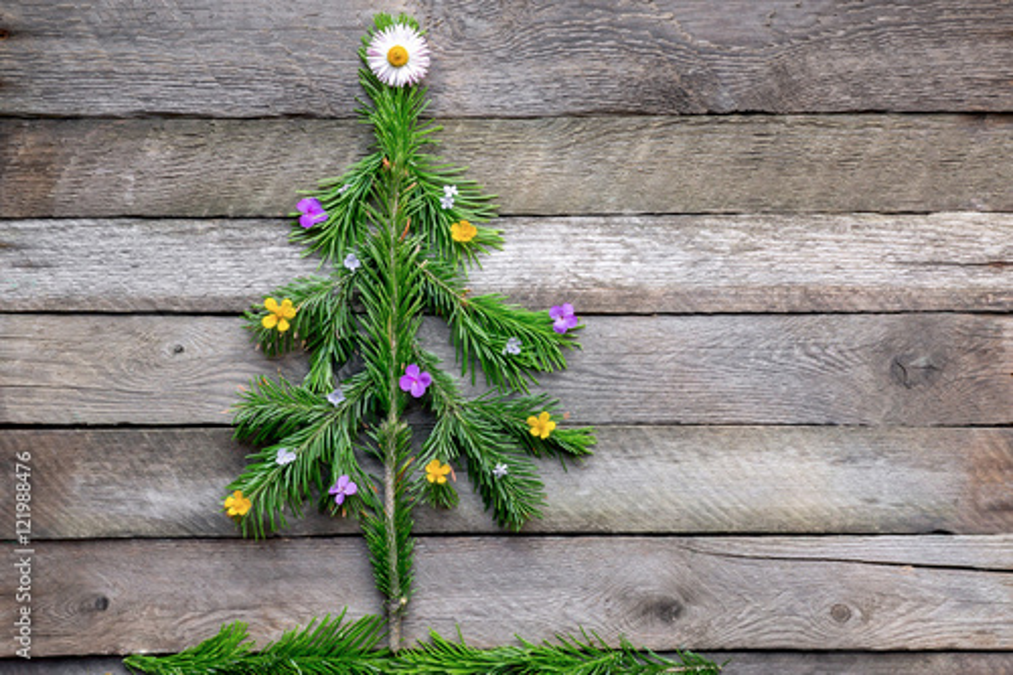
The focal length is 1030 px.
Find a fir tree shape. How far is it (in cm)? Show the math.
Pixel: (396, 373)
Endpoints: (402, 15), (402, 671)
Size in pixels = 671 − 15 = 656 px
Real size ≈ 34.3 cm
Distance = focal length × real size ÷ size in pixels = 1030 × 34.3 ÷ 656 = 53.9 cm
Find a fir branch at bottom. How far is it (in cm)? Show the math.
Pixel: (408, 661)
Endpoints: (128, 657), (724, 665)
Size in pixels = √((724 − 128)² + (665 − 657)²) = 596 px
Real size ≈ 31.1 cm
Distance = focal length × real size ÷ size in pixels = 1030 × 31.1 ÷ 596 = 53.7 cm
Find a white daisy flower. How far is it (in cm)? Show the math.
Pixel: (398, 55)
Endpoints: (373, 37), (424, 76)
Size in pixels = √((424 − 373)² + (76 − 37)²) = 64 px
Real size ≈ 3.3 cm
Distance = focal length × real size ÷ size in pixels = 1030 × 3.3 ÷ 64 = 53.1 cm
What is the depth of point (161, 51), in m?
0.55
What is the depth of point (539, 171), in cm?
55.0
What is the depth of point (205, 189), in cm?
55.1
